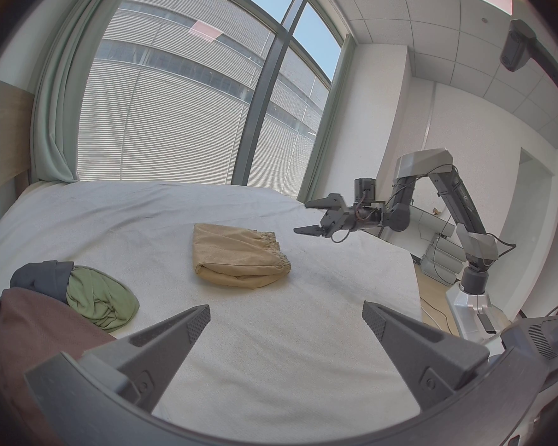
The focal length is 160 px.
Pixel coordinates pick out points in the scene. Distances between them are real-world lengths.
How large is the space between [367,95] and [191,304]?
259.4 centimetres

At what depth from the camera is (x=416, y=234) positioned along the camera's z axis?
2006 mm

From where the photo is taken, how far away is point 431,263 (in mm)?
1685

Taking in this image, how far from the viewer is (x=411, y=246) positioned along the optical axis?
6.797 ft

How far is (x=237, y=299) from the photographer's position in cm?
30.4

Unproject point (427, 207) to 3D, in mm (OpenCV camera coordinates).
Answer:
(2221, -239, 1896)

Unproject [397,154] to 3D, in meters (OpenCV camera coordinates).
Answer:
(1.798, -1.051, 2.025)

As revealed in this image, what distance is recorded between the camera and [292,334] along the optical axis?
26.0 cm

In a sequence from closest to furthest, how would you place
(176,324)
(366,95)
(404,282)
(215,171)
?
(176,324)
(404,282)
(215,171)
(366,95)

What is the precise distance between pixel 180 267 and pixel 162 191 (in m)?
0.63

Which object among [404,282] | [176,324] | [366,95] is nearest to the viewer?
[176,324]

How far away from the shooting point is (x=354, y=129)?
5.876 ft

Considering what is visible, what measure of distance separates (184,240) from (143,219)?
191mm

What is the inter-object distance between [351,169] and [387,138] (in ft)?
1.96

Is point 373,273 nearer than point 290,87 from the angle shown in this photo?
Yes

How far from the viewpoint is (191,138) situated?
1097 millimetres

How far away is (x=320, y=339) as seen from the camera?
26.1 cm

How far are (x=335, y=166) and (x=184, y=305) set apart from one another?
217.5cm

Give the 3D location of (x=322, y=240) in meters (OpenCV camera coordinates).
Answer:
(0.194, 0.080, 0.713)

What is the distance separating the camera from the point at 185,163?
1.15 metres

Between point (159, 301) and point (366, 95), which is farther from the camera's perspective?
point (366, 95)

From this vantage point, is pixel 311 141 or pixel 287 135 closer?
pixel 287 135

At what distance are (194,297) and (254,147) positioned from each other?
142.6 cm
